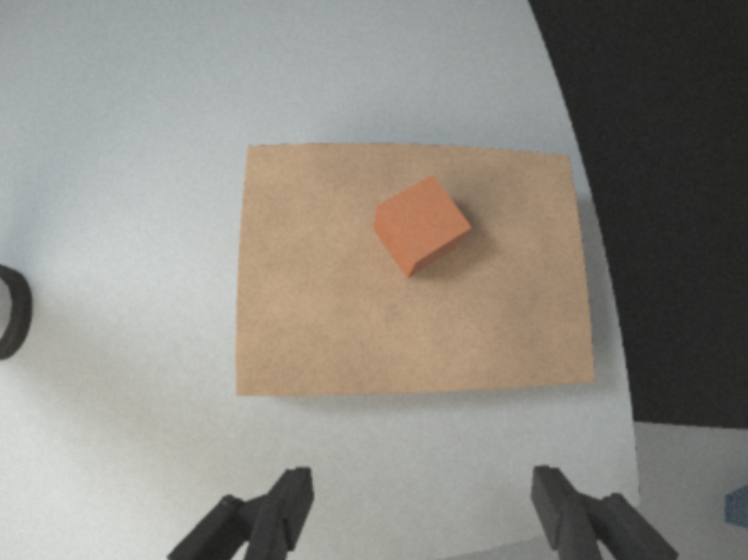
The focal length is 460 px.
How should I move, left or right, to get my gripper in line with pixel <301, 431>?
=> left
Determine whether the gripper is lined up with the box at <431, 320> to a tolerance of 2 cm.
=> No.
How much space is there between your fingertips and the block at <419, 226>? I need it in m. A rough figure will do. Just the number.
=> 0.14
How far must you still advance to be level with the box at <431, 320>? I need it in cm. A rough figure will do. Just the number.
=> 13
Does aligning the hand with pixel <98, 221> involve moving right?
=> No.
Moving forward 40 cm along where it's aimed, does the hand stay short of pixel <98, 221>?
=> No.
